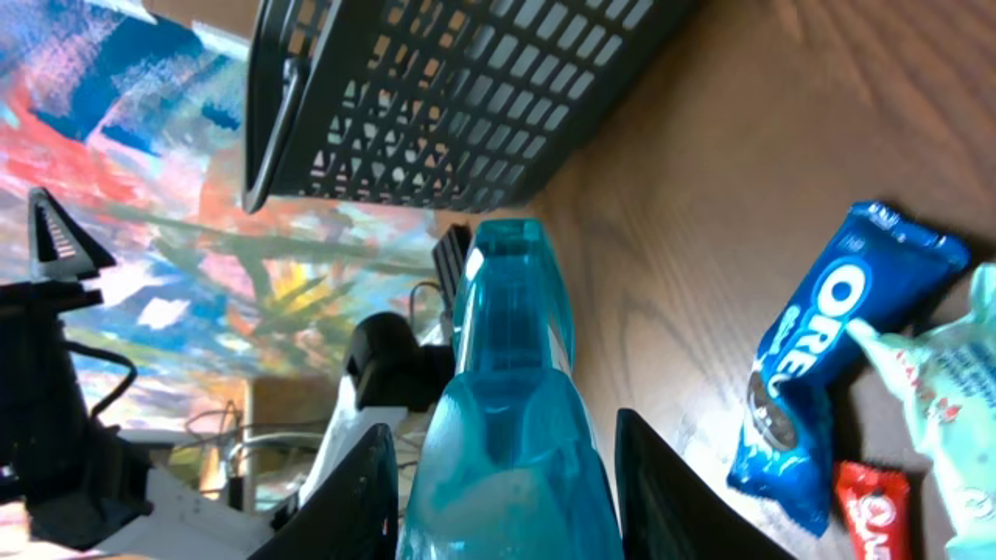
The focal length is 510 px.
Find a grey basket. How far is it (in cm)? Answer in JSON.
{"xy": [427, 101], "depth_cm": 39.6}
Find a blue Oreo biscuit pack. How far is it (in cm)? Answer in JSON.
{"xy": [890, 262], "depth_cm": 26.5}
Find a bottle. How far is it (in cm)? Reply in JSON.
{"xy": [509, 500], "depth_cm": 6.9}
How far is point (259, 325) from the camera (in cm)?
131.8
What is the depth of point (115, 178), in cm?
87.4
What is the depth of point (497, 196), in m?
0.531
